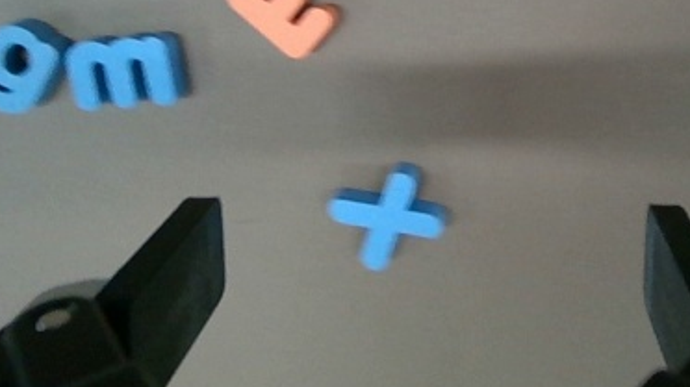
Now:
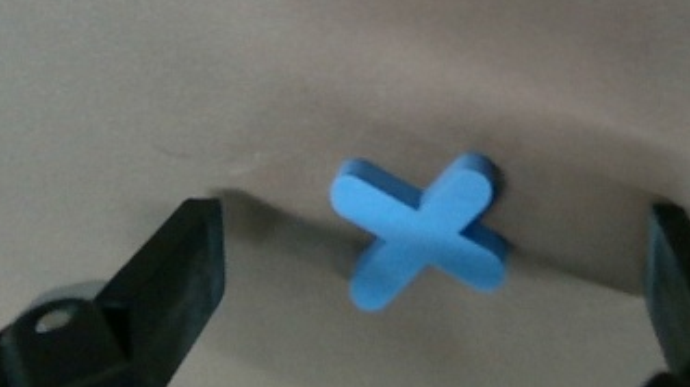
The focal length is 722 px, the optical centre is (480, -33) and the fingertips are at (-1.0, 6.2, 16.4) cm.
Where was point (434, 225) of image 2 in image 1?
[392, 210]
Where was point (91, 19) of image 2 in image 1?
[171, 164]
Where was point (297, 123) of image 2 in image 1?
[300, 180]
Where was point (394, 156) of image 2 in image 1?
[360, 180]
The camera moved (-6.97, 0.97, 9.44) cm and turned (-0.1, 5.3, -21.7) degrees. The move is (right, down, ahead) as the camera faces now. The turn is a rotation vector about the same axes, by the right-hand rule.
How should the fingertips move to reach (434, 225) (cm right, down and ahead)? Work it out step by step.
Same point in image 1: (392, 210)
Lens distortion: small
Without the rotation = (392, 210) rotated by (0.1, -5.3, 21.7) degrees = (239, 150)
Disparity in x = 239 − 434 = -195 px
Pixels from centre = 239 − 480 = -241 px
Depth = (focal length × move right − pixels from centre × move ahead) / disparity = (722 × (-6.97) − (-241) × 9.44) / (-195) = (-5032.34 − (-2275.04)) / (-195) = -2757.3 / (-195) = 14.1 cm
Right of the camera = (x − centre x) × depth / focal length = (434 − 480) × 14.1 / 722 = -0.9 cm
Down from the camera = (y − centre y) × depth / focal length = (225 − (-33)) × 14.1 / 722 = 5.0 cm
Offset = (right, down, depth) − fingertips = (-0.9, 5.0, 14.1) − (-1.0, 6.2, 16.4) = (0.1, -1.2, -2.3) cm
Would the fingertips close on that exact spot? maybe
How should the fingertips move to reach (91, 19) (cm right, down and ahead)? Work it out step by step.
Same point in image 1: (171, 164)
Lens distortion: small
Without the rotation = (171, 164) rotated by (0.1, -5.3, 21.7) degrees = (36, 25)
Disparity in x = 36 − 91 = -55 px
Pixels from centre = 36 − 480 = -444 px
Depth = (focal length × move right − pixels from centre × move ahead) / disparity = (722 × (-6.97) − (-444) × 9.44) / (-55) = (-5032.34 − (-4191.36)) / (-55) = -840.98 / (-55) = 15.3 cm
Right of the camera = (x − centre x) × depth / focal length = (91 − 480) × 15.3 / 722 = -8.2 cm
Down from the camera = (y − centre y) × depth / focal length = (19 − (-33)) × 15.3 / 722 = 1.1 cm
Offset = (right, down, depth) − fingertips = (-8.2, 1.1, 15.3) − (-1.0, 6.2, 16.4) = (-7.2, -5.1, -1.1) cm
Would the fingertips close on that exact spot? no
